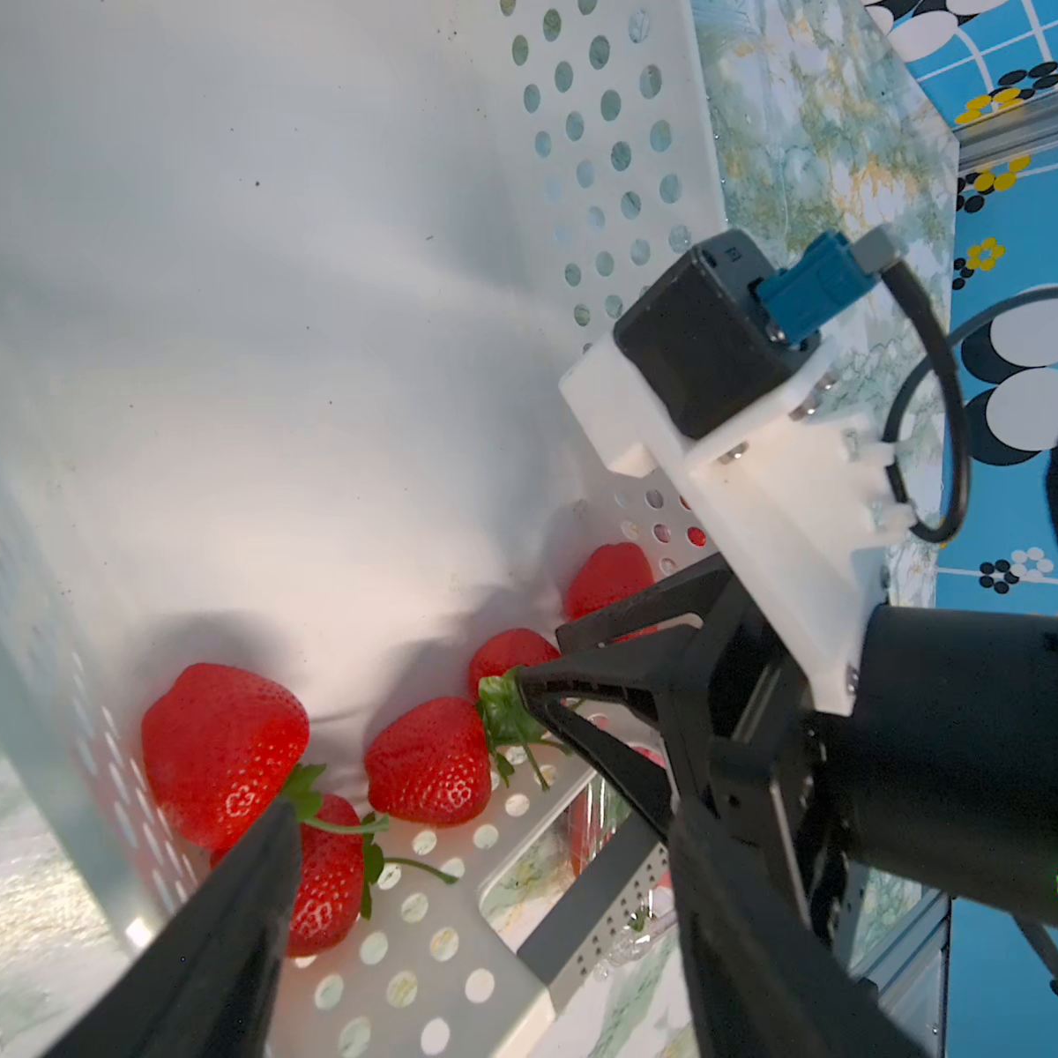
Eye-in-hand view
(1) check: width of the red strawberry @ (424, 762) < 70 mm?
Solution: yes
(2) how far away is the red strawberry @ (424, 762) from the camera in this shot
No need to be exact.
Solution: 0.19 m
